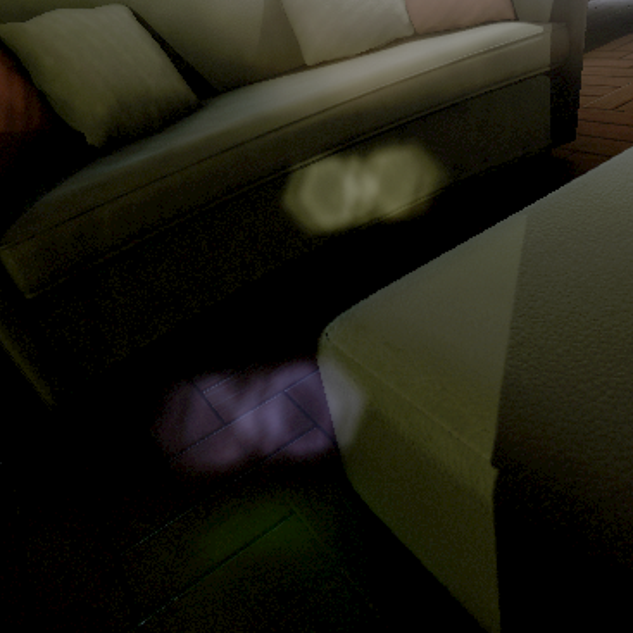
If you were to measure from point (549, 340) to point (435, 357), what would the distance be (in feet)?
0.42

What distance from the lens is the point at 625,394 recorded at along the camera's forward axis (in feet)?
1.78

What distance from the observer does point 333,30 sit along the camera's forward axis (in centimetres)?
171

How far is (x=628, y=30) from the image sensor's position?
3.24 meters

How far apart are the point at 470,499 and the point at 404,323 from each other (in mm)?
231

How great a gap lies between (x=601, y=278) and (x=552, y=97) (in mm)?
1326

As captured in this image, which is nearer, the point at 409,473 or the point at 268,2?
the point at 409,473

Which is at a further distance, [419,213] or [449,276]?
[419,213]

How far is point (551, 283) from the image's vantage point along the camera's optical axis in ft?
2.33

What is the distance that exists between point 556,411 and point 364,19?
1567 mm

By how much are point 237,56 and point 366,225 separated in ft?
2.24

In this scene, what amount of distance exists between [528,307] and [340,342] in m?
0.24

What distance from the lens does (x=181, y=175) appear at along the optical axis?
1238 mm

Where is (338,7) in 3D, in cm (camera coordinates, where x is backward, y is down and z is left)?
(-169, -98, -7)

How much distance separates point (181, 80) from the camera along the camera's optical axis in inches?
60.4

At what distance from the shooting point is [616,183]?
35.2 inches

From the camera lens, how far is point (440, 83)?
154cm

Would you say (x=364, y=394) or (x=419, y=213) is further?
(x=419, y=213)

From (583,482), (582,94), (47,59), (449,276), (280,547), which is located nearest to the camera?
(583,482)

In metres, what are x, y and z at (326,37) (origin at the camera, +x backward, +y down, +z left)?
(-1.71, -0.89, -0.04)

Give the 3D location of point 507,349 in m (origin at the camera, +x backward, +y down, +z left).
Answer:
(-0.63, 0.04, -0.22)

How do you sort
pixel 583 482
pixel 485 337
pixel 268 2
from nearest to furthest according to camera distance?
pixel 583 482 < pixel 485 337 < pixel 268 2

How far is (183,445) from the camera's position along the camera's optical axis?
1.17m
